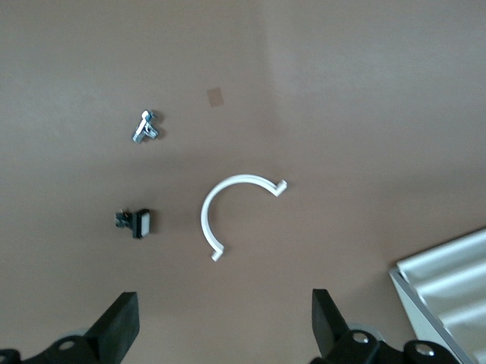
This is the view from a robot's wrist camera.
Gripper needs to face the white curved strip. What's the shift across and up/down? No need to be exact. Write numbers in words.
Answer:
right: six centimetres, then up: two centimetres
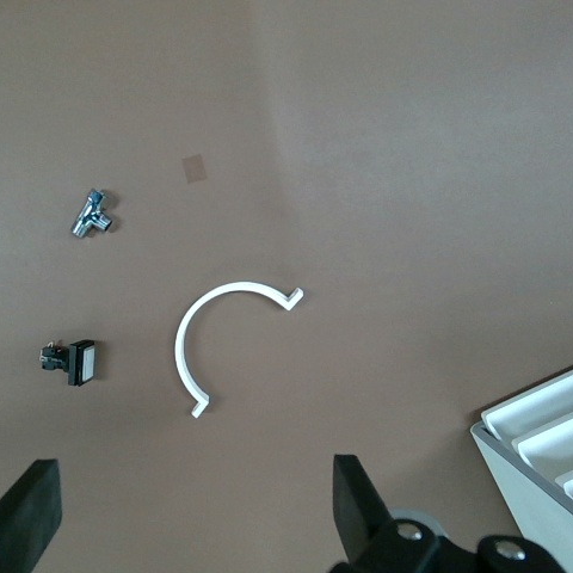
Gripper needs to face the white curved strip. What's the shift across and up/down? No need to be exact. Write numbers in words.
Answer:
right: two centimetres, then up: three centimetres
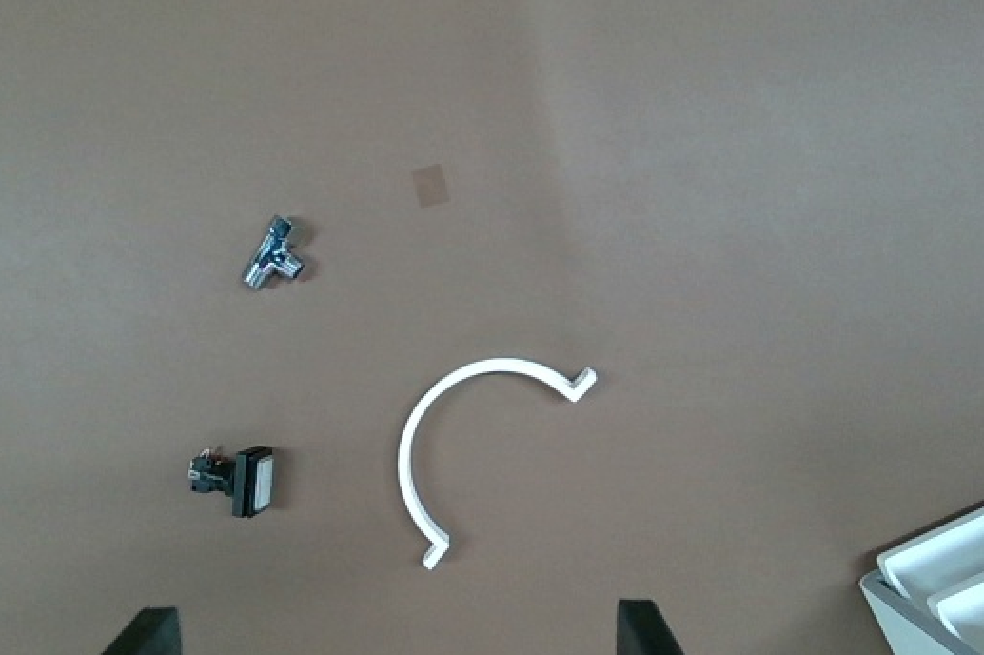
Gripper needs to face the white curved strip. What's the shift across and up/down? No need to be exact. Write numbers in words.
Answer:
right: five centimetres, then up: one centimetre
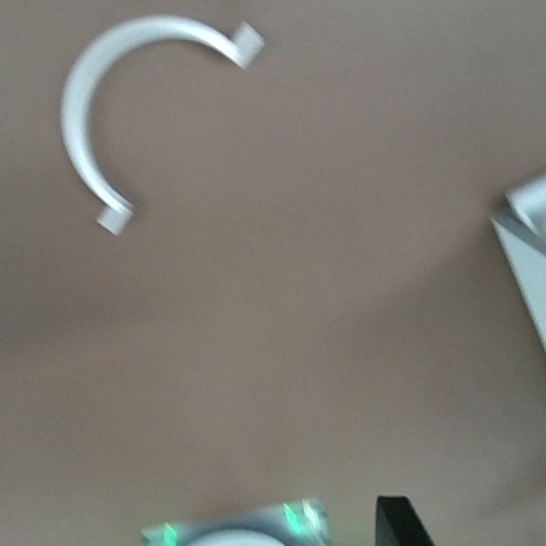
Gripper needs to face the white curved strip located at (x=136, y=34). What's the shift across and up/down? No need to be exact. Write numbers in words.
Answer:
left: six centimetres, then up: twenty-one centimetres
